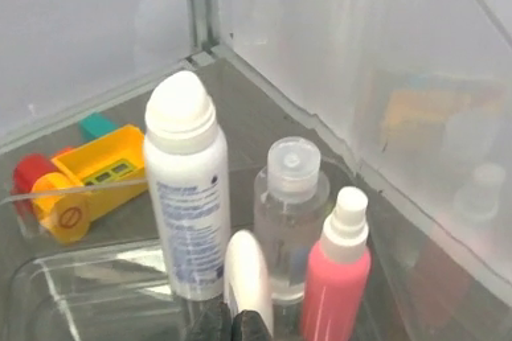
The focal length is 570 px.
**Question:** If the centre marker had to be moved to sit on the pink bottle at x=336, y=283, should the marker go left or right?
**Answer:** Right

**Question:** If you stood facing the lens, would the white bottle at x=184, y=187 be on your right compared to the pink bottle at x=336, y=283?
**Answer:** Yes

